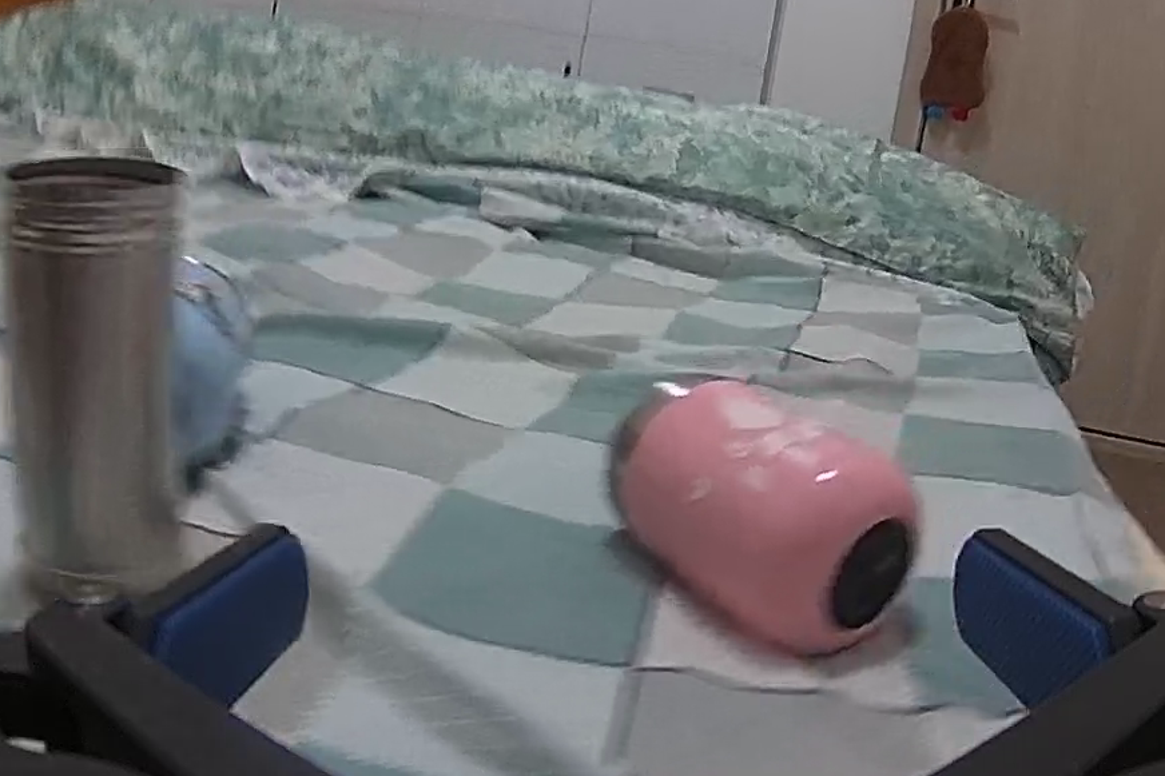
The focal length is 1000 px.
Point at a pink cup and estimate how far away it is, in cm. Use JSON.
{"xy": [783, 521], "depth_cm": 31.6}
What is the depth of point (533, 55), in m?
2.201
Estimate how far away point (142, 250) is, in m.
0.264
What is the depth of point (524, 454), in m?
0.468
